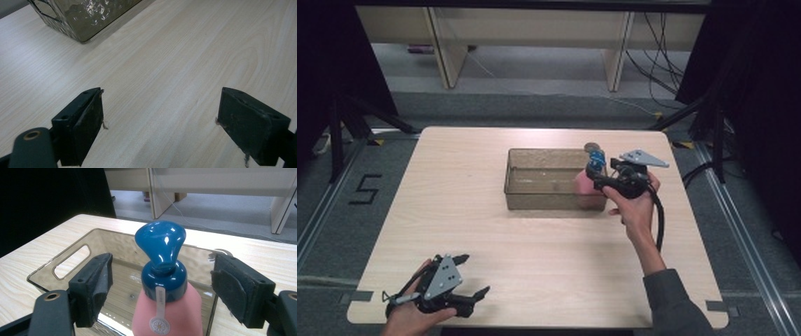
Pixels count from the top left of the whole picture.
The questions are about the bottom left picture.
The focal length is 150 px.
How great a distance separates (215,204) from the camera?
203.0cm

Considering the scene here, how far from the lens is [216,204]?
202.4cm

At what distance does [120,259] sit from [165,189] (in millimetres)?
1486

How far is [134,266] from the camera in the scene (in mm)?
328

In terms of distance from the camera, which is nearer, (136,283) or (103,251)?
(136,283)

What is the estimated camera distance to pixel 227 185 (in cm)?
132.8

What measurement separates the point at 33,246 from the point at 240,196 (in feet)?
7.896

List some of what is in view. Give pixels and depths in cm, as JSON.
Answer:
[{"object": "bottle", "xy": [175, 311], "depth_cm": 12.1}]

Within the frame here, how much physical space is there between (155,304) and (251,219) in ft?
6.231

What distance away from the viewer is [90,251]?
0.326 metres

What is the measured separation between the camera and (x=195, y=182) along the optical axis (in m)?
1.449

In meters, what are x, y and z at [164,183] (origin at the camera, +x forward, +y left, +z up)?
(1.603, -0.169, 0.721)

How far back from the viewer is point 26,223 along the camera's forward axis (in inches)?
37.22

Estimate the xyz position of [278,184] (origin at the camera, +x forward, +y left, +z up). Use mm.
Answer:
(1174, -1010, 524)

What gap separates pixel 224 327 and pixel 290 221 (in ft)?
6.152

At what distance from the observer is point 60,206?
3.845 feet

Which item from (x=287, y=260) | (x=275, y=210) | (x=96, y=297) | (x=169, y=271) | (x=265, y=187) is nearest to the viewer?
(x=96, y=297)

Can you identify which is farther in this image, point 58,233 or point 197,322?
point 58,233
